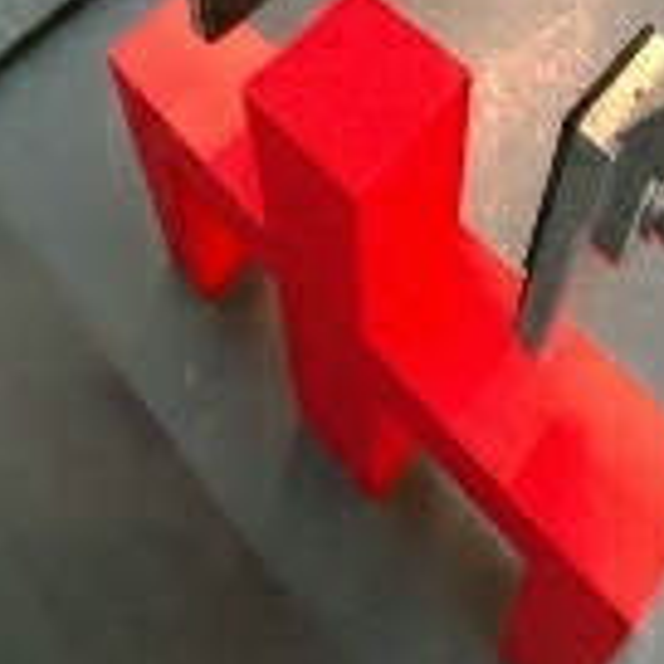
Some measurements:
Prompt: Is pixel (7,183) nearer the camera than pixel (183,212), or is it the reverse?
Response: pixel (183,212)

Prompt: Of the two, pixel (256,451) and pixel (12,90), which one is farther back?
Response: pixel (12,90)

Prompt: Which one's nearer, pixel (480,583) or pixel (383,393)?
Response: pixel (383,393)

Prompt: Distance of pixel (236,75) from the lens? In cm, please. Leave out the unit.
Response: 18.6

